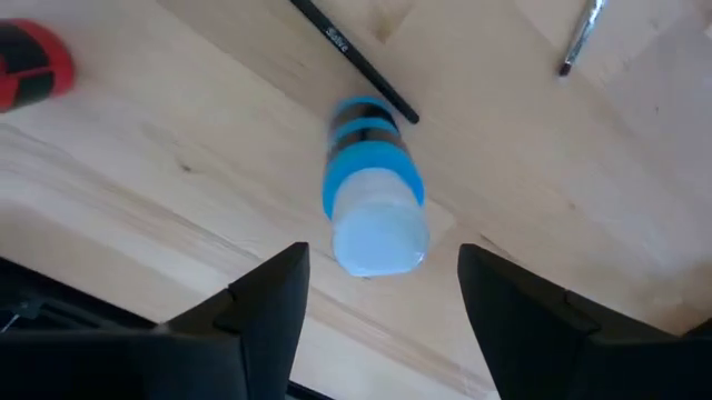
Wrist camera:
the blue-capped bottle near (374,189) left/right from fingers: 0.005 metres left
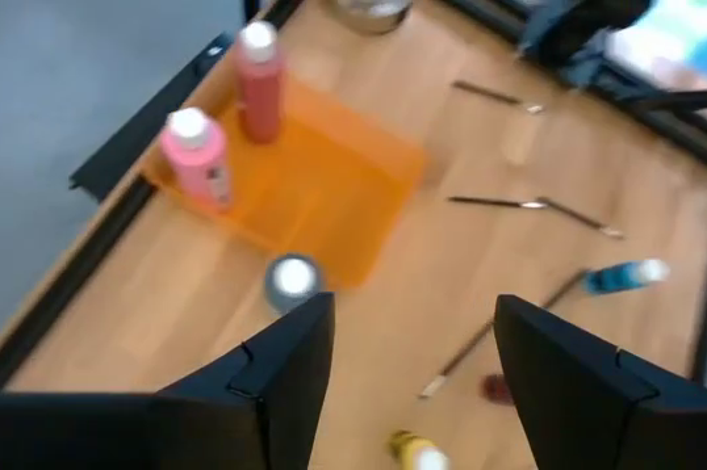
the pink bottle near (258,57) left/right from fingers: 0.117 metres left
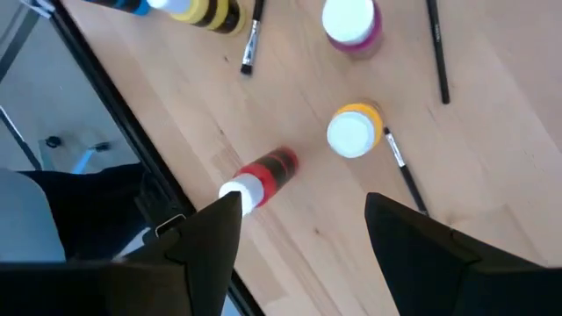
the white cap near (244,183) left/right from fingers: 0.035 metres left
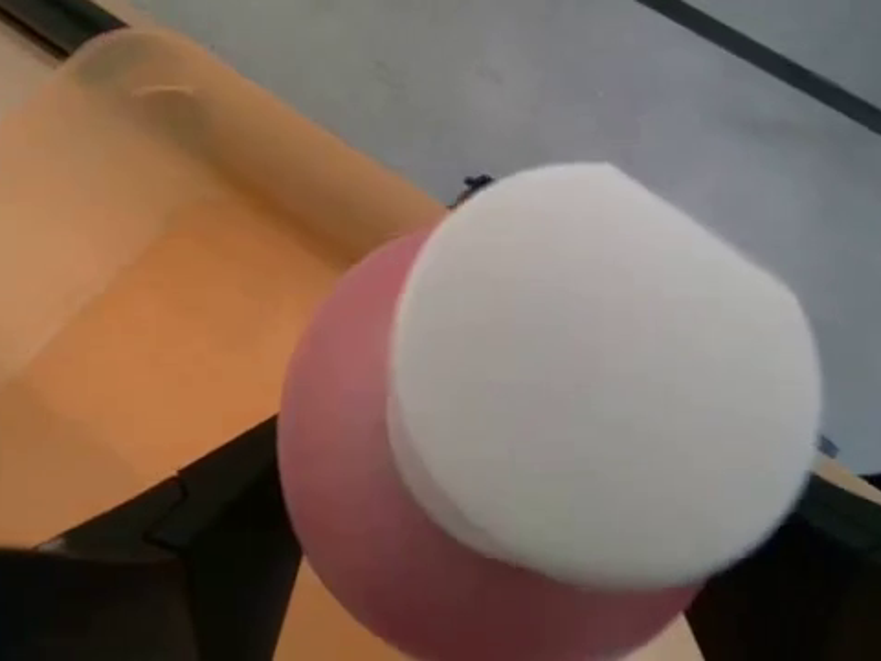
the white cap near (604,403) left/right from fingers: 0.006 metres right
